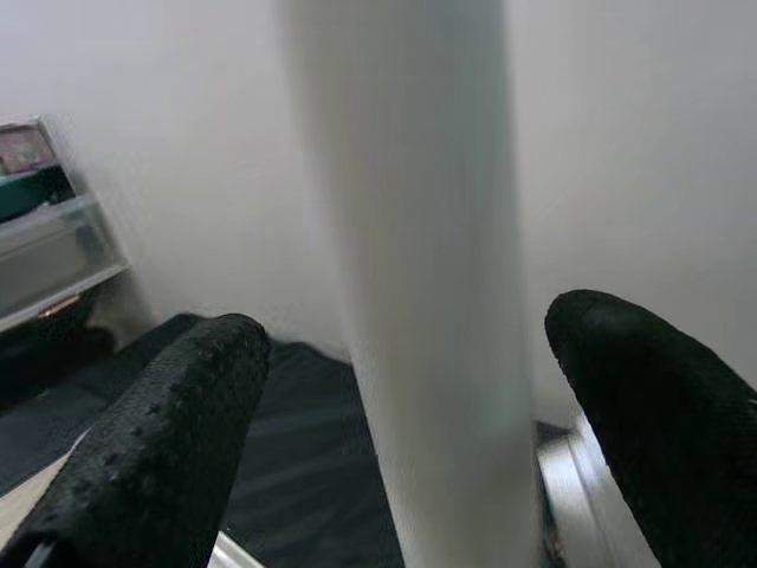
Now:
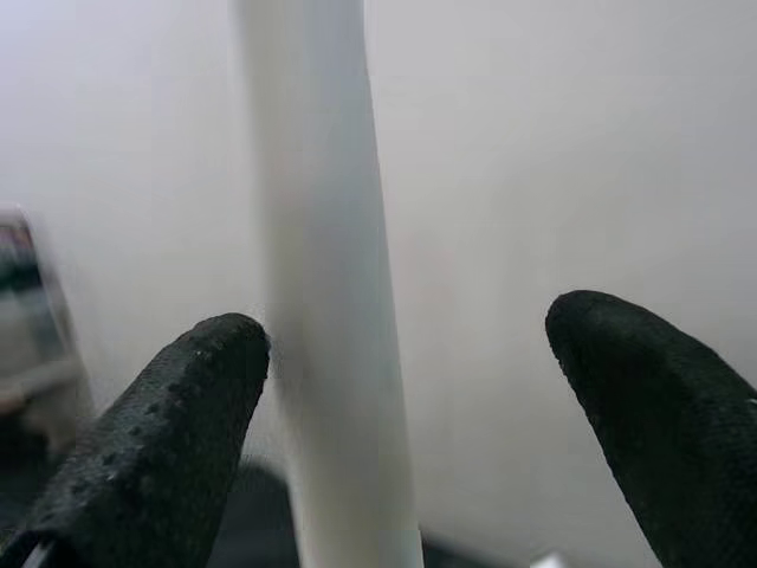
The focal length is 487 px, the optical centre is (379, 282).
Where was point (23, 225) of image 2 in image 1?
[38, 127]
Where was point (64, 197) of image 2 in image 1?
[68, 89]
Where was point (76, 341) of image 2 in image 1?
[116, 240]
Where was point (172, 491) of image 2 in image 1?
on the gripper
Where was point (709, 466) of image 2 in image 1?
on the gripper
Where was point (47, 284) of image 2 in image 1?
[76, 186]
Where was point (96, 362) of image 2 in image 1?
[138, 259]
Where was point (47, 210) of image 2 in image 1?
[56, 106]
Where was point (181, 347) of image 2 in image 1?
on the gripper
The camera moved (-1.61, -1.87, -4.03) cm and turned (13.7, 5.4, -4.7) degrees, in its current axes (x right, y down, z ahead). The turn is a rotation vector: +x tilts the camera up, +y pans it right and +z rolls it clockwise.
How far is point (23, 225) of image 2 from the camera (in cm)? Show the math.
Same point in image 1: (38, 127)
Lens distortion: small
Corrected for the turn = (38, 127) rotated by (-13.7, -5.4, 4.7) degrees = (-4, 213)
Disparity in x = -4 - 23 = -27 px
Pixels from centre = -4 - 379 = -383 px
Depth = (focal length * move right - pixels from centre * move ahead) / disparity = (487 * (-1.61) - (-383) * (-4.03)) / (-27) = (-784.07 - 1543.49) / (-27) = -2327.56 / (-27) = 86.2 cm
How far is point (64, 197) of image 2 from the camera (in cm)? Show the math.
Same point in image 1: (68, 89)
Lens distortion: small
Corrected for the turn = (68, 89) rotated by (-13.7, -5.4, 4.7) degrees = (37, 181)
Disparity in x = 37 - 64 = -27 px
Pixels from centre = 37 - 379 = -342 px
Depth = (focal length * move right - pixels from centre * move ahead) / disparity = (487 * (-1.61) - (-342) * (-4.03)) / (-27) = (-784.07 - 1378.26) / (-27) = -2162.33 / (-27) = 80.1 cm
